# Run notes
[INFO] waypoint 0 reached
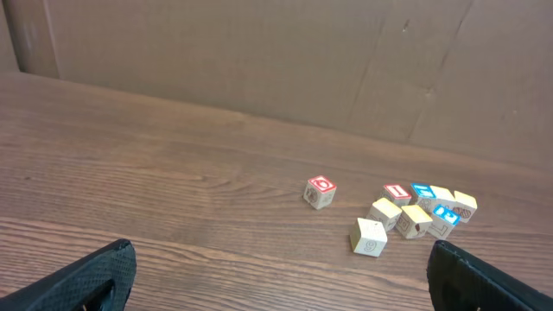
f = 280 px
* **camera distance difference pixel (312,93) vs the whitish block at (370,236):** 0.274 m
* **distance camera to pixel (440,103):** 0.587 m
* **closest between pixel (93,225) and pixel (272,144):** pixel (93,225)
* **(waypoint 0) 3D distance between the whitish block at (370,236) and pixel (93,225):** 0.299 m
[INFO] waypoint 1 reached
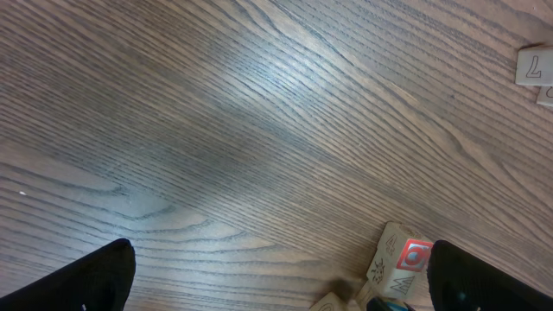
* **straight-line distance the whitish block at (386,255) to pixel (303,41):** 0.197 m
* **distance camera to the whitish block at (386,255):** 0.254 m
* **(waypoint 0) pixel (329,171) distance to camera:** 0.471 m
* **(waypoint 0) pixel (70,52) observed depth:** 0.568 m
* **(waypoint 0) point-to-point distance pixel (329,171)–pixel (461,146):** 0.377 m
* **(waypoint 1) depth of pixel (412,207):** 0.265 m
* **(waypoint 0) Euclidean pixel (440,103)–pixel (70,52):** 0.773 m
